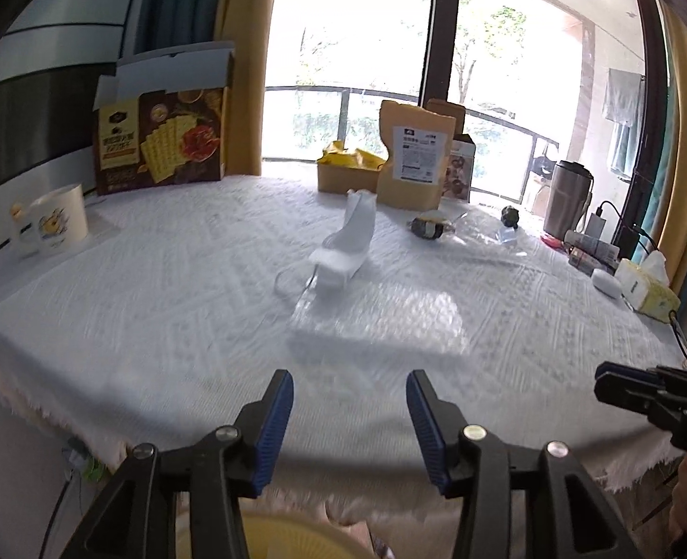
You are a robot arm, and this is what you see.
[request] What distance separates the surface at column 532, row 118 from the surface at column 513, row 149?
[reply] around 39.9 cm
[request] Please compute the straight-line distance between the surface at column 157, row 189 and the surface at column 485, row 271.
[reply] around 63.3 cm
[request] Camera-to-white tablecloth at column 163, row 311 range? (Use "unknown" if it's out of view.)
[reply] around 20.5 cm
